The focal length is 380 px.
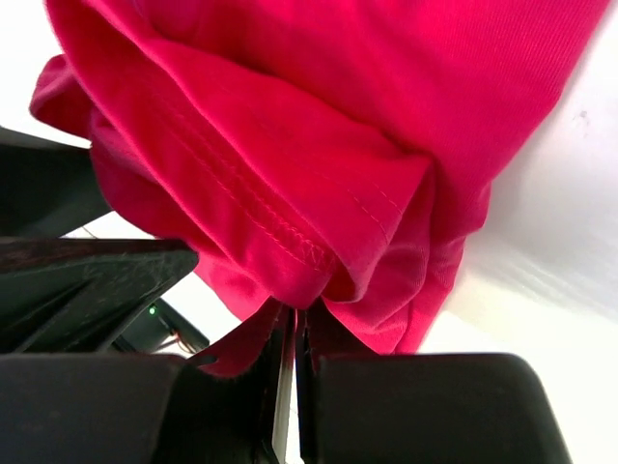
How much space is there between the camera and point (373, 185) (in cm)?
9.8

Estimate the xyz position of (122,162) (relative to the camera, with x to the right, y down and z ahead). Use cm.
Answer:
(-7.4, -2.8, 14.9)

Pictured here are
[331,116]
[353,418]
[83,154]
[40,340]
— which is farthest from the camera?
[83,154]

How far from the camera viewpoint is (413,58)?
90mm

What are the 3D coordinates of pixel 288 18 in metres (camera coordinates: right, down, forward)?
(-0.006, -0.056, 0.098)

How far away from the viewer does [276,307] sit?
109 millimetres

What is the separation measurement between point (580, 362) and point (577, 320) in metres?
0.021

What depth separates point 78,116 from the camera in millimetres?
142

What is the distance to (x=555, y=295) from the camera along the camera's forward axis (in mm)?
117

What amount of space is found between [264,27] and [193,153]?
1.57 inches

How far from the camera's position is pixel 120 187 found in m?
0.157

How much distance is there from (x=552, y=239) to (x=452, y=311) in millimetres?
57

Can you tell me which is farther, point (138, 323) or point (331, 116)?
point (138, 323)

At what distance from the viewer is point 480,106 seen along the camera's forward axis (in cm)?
8.9

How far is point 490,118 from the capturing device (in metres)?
0.089

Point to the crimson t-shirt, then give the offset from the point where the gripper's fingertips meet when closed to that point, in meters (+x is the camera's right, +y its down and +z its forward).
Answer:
[290, 193], offset (0.000, -0.029, -0.054)

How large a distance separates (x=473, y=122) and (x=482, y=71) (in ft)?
0.039

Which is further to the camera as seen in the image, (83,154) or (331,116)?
(83,154)
